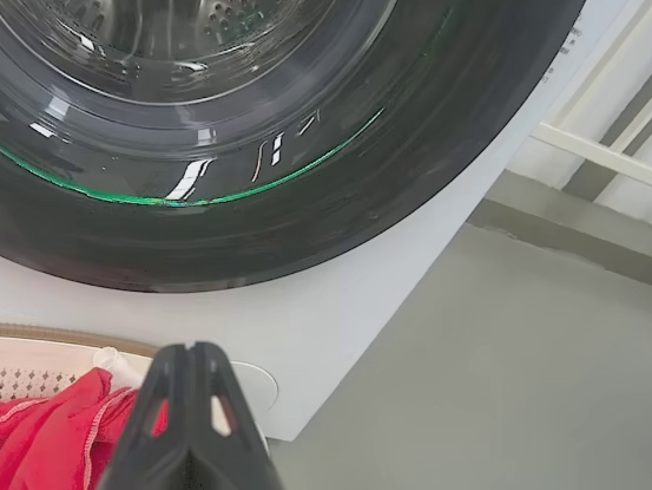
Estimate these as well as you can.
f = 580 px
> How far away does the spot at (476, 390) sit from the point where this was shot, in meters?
1.071
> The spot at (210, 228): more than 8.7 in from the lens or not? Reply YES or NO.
YES
